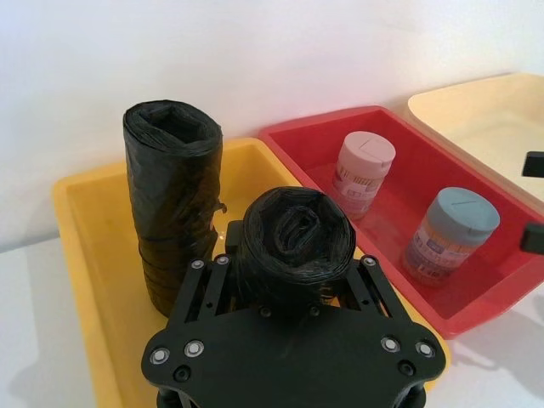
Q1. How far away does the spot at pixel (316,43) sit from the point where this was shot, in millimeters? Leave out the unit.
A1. 319

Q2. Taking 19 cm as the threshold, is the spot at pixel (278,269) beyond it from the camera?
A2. no

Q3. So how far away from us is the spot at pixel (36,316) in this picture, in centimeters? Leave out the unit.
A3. 24.6

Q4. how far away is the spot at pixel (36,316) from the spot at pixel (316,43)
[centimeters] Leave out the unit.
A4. 33.1

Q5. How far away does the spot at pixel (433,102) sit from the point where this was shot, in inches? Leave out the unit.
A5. 18.9

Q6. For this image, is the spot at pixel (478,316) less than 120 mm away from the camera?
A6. no

